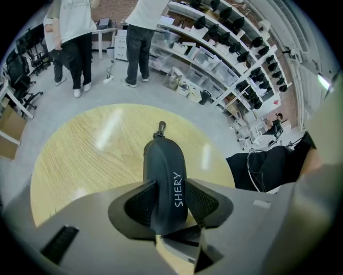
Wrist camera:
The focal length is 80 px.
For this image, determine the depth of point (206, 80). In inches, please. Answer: Depth: 55.5 in.
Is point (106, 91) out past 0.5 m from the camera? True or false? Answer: True.
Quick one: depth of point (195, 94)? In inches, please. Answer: The depth is 57.5 in.
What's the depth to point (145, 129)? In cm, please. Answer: Depth: 17.6 cm.
